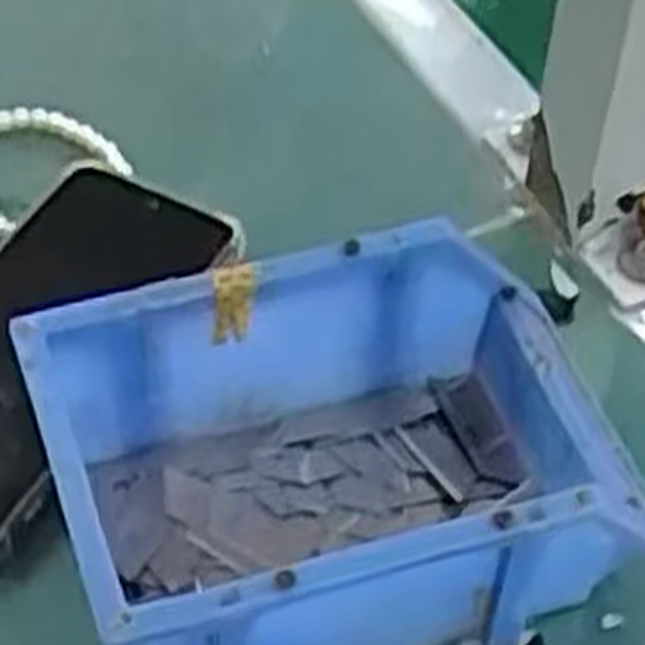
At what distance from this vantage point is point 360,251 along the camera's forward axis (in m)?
0.444

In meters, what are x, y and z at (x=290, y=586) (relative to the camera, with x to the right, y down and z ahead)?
(-0.008, 0.069, 0.365)

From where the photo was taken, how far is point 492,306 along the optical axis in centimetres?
48.1

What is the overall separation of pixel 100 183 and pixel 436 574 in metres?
0.229

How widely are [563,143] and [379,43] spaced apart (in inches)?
4.83

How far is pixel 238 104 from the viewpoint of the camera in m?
0.636

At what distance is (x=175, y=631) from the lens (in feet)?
1.186

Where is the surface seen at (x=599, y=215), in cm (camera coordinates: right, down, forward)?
(10.5, -4.0, 54.2)

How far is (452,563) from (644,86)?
0.202 metres

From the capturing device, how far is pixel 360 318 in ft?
1.527

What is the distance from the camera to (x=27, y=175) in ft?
1.824

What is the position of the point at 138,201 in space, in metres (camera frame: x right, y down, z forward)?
(-0.069, -0.045, 0.542)

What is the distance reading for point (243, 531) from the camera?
0.455 m

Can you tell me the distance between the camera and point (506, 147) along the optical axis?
1.914ft

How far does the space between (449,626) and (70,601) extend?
0.121m

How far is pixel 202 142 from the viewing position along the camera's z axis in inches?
25.54
